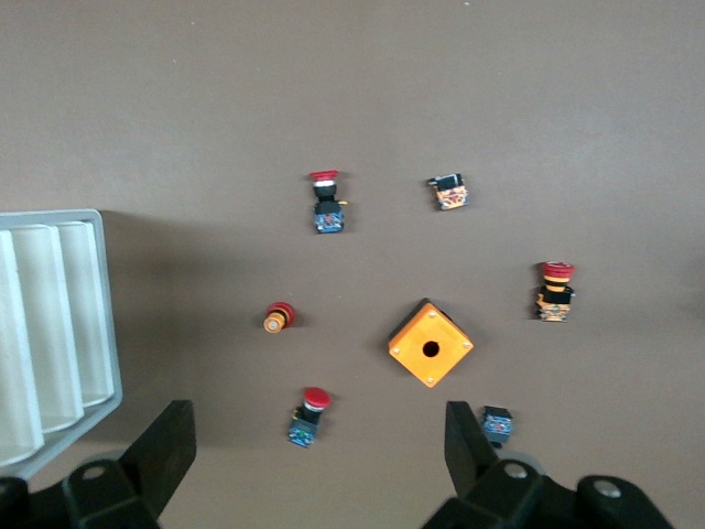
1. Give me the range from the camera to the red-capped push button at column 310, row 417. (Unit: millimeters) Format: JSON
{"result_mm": 596}
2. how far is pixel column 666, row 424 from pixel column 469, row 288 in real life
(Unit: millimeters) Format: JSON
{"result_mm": 344}
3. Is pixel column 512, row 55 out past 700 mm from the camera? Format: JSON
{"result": false}
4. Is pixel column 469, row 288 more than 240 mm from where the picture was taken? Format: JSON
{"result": true}
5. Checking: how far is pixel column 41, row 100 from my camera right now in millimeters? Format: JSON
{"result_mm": 561}
